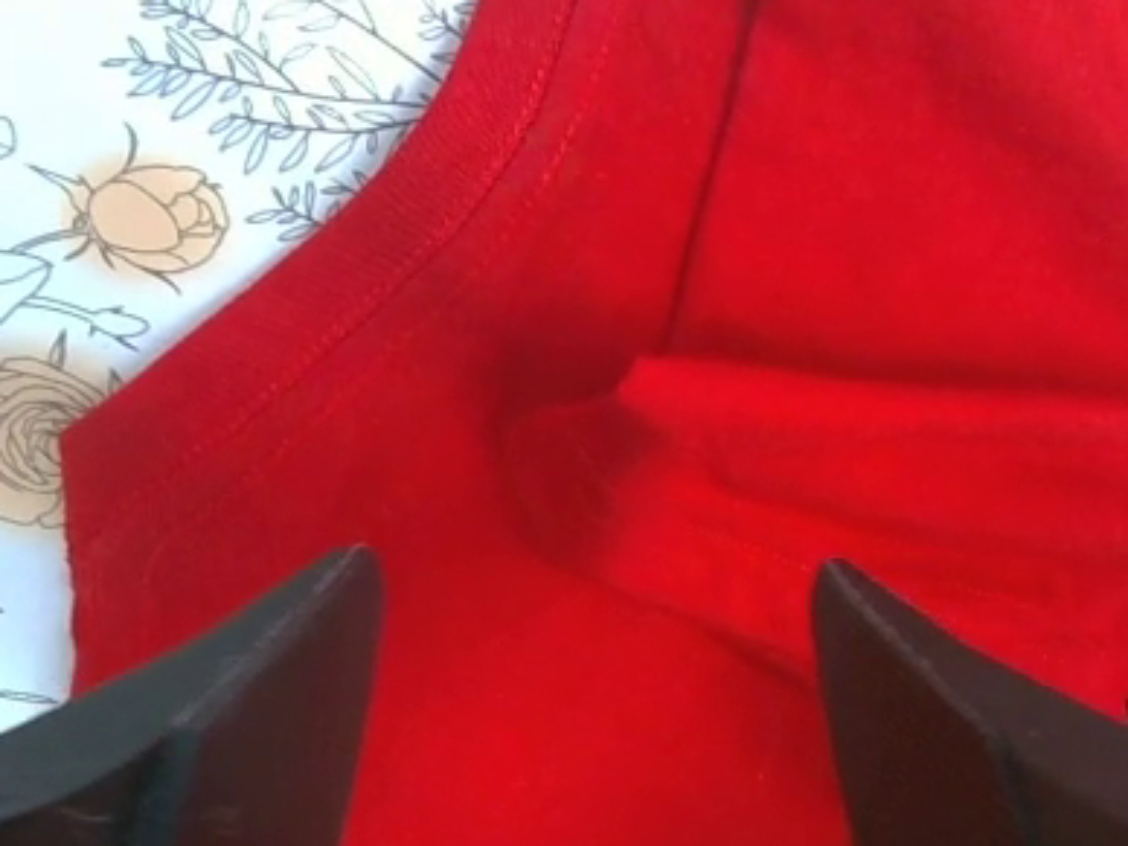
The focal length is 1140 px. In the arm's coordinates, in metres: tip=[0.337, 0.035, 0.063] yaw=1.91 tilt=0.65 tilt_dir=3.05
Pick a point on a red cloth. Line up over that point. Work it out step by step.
Red cloth: pixel (963, 170)
Spot straight below the gripper: (506, 471)
Offset right in the picture ≈ 0.079 m
Offset up in the picture ≈ 0.049 m
Picture right, in the arm's axes = (cos(yaw), sin(yaw)) = (cos(1.91), sin(1.91)) = (-0.333, 0.943)
Picture up, in the arm's axes = (-sin(yaw), cos(yaw)) = (-0.943, -0.333)
Move = offset right * picture right + offset up * picture up = 0.079 * (-0.333, 0.943) + 0.049 * (-0.943, -0.333) = (-0.073, 0.058) m
New position = tip + move = (0.337, 0.035) + (-0.073, 0.058) = (0.264, 0.093) m
Length of the move = sqrt((-0.073)^2 + 0.058^2) = 0.093 m
Already lined up (within 0.02 m)? 0.093 >= 0.02, so no
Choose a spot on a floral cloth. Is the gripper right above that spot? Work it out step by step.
Floral cloth: pixel (74, 15)
Spot straight below the gripper: (506, 471)
Offset right in the picture ≈ -0.059 m
Offset up in the picture ≈ 0.071 m
Picture right, in the arm's axes = (cos(yaw), sin(yaw)) = (cos(1.91), sin(1.91)) = (-0.333, 0.943)
Picture up, in the arm's axes = (-sin(yaw), cos(yaw)) = (-0.943, -0.333)
Move = offset right * picture right + offset up * picture up = -0.059 * (-0.333, 0.943) + 0.071 * (-0.943, -0.333) = (-0.047, -0.079) m
New position = tip + move = (0.337, 0.035) + (-0.047, -0.079) = (0.290, -0.044) m
Length of the move = sqrt((-0.047)^2 + (-0.079)^2) = 0.092 m
Lined up (within 0.02 m)? 0.092 >= 0.02, so no
